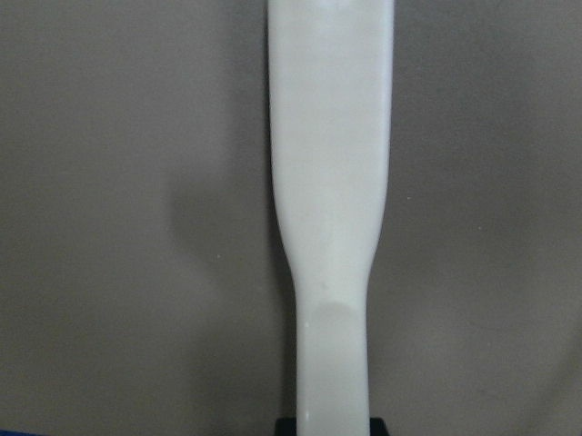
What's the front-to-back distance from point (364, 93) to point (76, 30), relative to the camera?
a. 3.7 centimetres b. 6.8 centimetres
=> a
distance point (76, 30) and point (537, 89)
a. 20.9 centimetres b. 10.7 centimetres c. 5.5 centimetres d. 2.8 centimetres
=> a
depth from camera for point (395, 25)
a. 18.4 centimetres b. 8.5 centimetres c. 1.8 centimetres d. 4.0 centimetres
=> a
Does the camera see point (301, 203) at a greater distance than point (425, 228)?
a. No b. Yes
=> a
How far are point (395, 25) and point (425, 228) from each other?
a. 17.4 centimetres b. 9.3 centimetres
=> b
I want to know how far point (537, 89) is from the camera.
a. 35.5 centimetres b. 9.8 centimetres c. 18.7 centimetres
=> c
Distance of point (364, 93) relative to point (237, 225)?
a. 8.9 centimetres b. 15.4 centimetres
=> a
